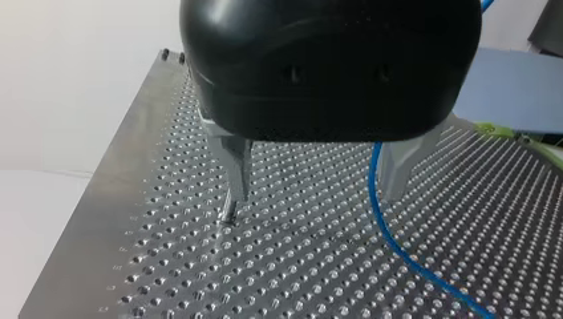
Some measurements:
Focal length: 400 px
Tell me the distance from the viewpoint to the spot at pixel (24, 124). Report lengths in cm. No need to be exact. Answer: ~129 cm
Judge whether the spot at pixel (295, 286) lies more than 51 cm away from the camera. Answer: no
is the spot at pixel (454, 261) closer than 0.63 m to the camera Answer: yes
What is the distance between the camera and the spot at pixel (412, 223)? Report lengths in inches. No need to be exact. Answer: ~19 in
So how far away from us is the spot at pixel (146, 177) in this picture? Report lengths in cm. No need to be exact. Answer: ~42 cm
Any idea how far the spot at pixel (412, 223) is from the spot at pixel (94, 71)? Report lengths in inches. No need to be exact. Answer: ~43 in
